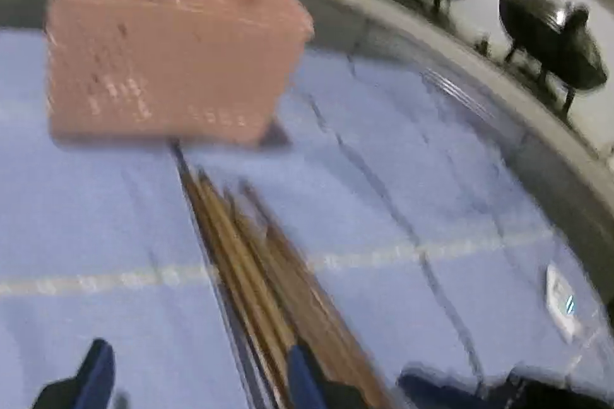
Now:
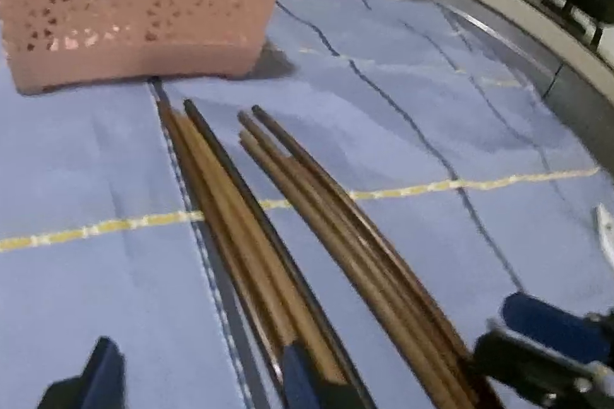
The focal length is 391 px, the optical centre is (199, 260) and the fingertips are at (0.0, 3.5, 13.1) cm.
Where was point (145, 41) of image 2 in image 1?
[172, 112]
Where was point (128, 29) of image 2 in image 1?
[159, 100]
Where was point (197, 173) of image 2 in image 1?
[214, 235]
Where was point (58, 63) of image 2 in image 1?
[94, 123]
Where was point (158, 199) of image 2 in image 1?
[184, 257]
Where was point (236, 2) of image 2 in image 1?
[254, 86]
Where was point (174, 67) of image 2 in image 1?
[192, 133]
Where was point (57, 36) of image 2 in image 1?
[97, 100]
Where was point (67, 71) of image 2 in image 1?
[100, 130]
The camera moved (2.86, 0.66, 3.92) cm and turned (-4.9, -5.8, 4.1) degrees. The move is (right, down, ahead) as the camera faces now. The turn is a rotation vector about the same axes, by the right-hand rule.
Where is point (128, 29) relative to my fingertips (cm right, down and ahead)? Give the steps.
Match in image 1: (159, 100)
Lens distortion: too large to triangulate
Estimated depth ~ 18.3 cm
Right of the camera ~ -3.9 cm
Down from the camera ~ -12.5 cm
Offset = (right, down, depth) - fingertips = (-3.9, -12.5, 18.3) - (0.0, 3.5, 13.1) = (-3.9, -16.0, 5.2) cm
If I closed now, would that point be between the fingertips? no
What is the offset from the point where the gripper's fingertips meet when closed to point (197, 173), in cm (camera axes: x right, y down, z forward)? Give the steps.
Match in image 1: (214, 235)
Lens distortion: small
Without the rotation = (214, 235) rotated by (4.9, 5.8, -4.1) degrees = (251, 198)
Shift in x = 251 - 197 = 54 px
Pixels from centre = 251 - 199 = 52 px
Depth = (focal length * move right - pixels from centre * move ahead) / shift = (391 * 2.86 - 52 * 3.92) / 54 = (1118.26 - 203.84) / 54 = 914.42 / 54 = 16.9 cm
Right of the camera = (x - centre x) * depth / focal length = (197 - 199) * 16.9 / 391 = -0.1 cm
Down from the camera = (y - centre y) * depth / focal length = (173 - 260) * 16.9 / 391 = -3.8 cm
Offset = (right, down, depth) - fingertips = (-0.1, -3.8, 16.9) - (0.0, 3.5, 13.1) = (-0.1, -7.3, 3.8) cm
If I closed now, would that point be between the fingertips? no
